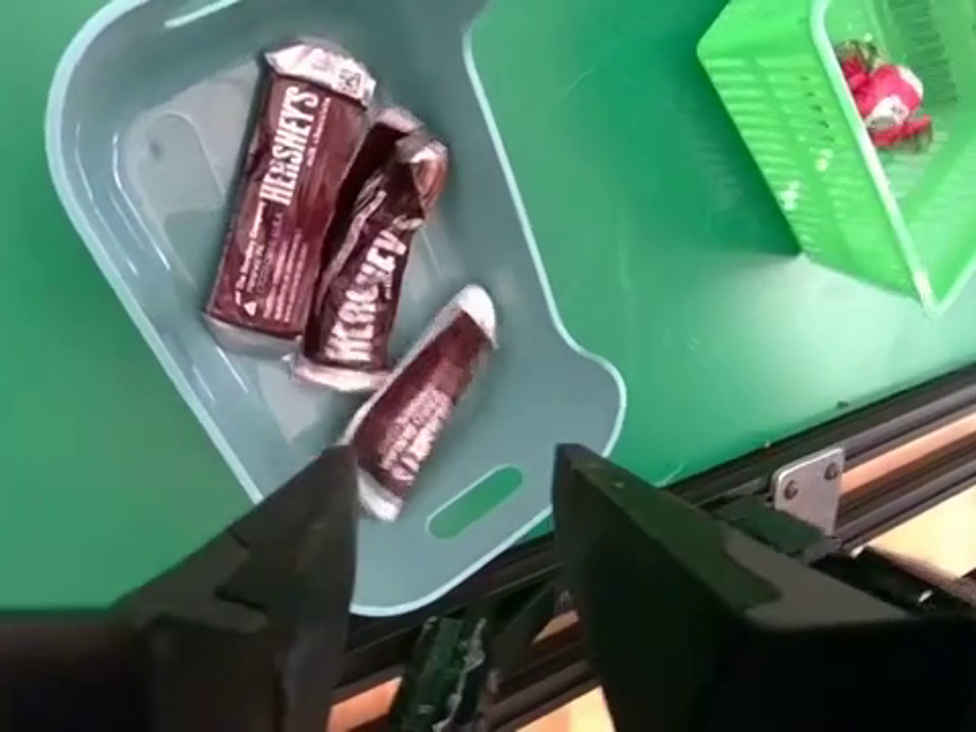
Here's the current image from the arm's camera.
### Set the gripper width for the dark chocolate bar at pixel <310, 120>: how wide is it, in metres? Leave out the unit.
0.027

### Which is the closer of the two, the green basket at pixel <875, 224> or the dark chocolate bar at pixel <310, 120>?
dark chocolate bar

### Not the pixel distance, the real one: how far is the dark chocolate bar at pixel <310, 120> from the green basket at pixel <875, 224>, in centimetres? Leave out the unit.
21.4

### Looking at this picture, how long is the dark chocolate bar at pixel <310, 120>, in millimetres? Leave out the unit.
88

